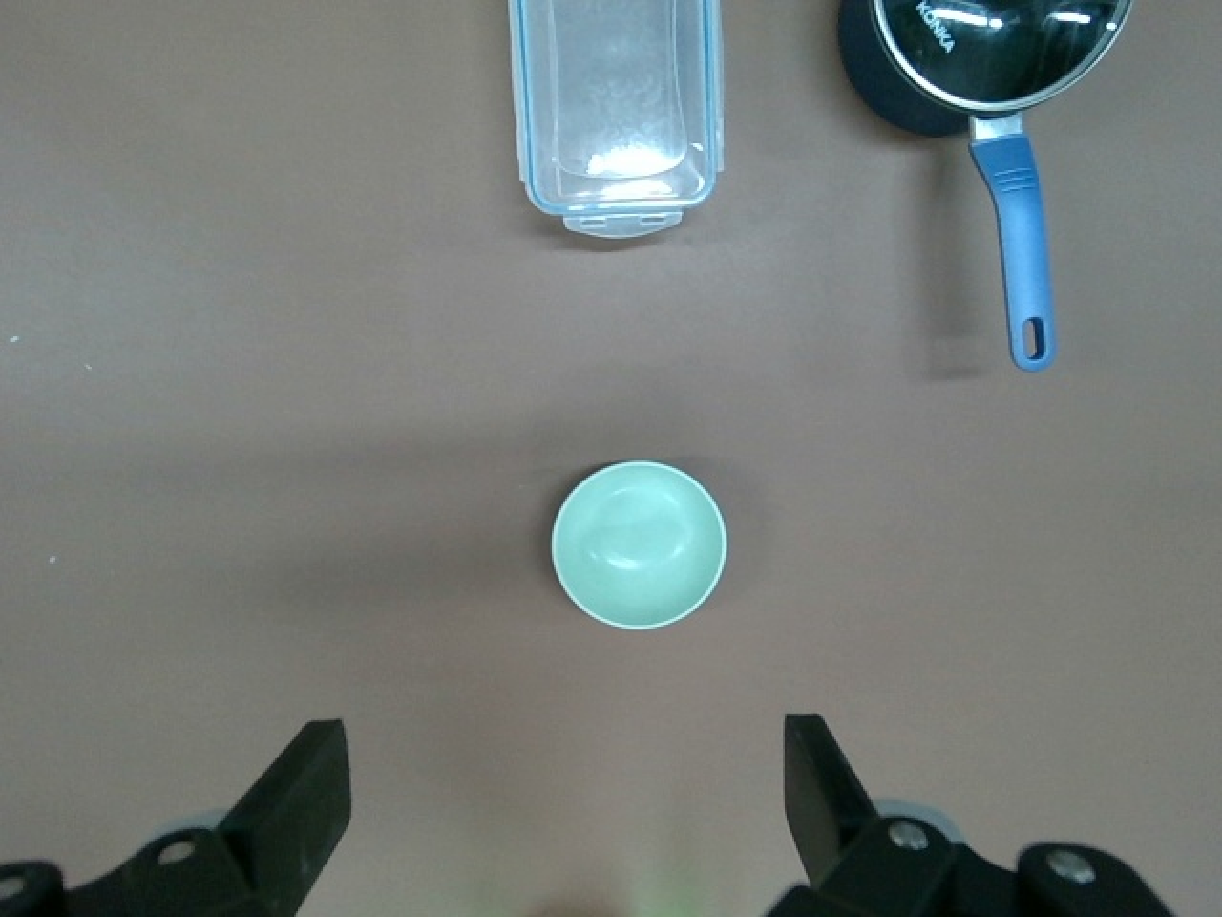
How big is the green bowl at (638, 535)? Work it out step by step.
Physical size ≈ 13.8 cm
Opposite edges: (552, 544), (726, 544)
Size in the image = 726 - 552 = 174 px
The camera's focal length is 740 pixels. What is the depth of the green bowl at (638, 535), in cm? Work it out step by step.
Depth = focal length · physical size / size in the image = 740 · 13.8 / 174 = 58.7 cm
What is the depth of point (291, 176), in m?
0.566
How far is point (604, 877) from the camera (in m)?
0.678
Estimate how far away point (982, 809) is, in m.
0.671
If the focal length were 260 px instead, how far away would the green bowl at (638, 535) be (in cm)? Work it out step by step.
Depth = focal length · physical size / size in the image = 260 · 13.8 / 174 = 20.6 cm
